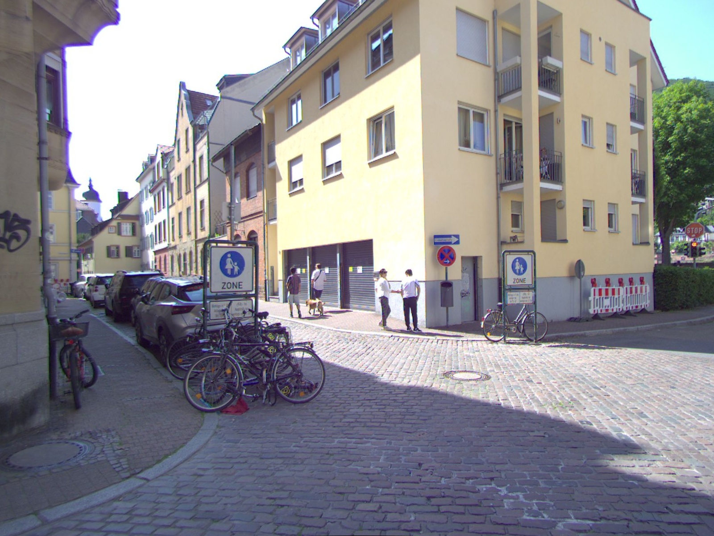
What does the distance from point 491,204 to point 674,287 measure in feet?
29.4

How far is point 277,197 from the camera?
21.1m

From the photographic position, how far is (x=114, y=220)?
57910 millimetres

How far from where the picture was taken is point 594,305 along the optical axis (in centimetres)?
1461

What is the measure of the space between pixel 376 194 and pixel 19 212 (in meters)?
10.8

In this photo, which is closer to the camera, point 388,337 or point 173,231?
point 388,337

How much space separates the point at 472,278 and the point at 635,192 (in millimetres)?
8510

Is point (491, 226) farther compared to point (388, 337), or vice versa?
point (491, 226)

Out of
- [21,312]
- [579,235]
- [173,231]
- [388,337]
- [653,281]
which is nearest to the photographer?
[21,312]

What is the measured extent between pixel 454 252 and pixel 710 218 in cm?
2080

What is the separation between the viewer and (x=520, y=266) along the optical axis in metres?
10.6

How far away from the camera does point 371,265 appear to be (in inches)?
574

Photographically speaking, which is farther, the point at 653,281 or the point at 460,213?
the point at 653,281

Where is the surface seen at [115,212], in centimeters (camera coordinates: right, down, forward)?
(-3152, -694, 5804)

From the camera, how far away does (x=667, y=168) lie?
140 feet

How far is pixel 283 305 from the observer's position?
60.9 feet

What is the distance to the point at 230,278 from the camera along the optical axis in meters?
7.30

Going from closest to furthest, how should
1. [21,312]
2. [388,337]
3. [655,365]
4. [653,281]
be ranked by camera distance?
[21,312], [655,365], [388,337], [653,281]

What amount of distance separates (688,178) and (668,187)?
4234mm

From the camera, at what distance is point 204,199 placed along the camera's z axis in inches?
1285

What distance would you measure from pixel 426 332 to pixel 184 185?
107ft

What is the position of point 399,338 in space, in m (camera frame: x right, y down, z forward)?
(1.01, 1.62, 10.47)

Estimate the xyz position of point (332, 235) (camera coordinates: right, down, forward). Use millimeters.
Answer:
(-920, -1190, 16777)
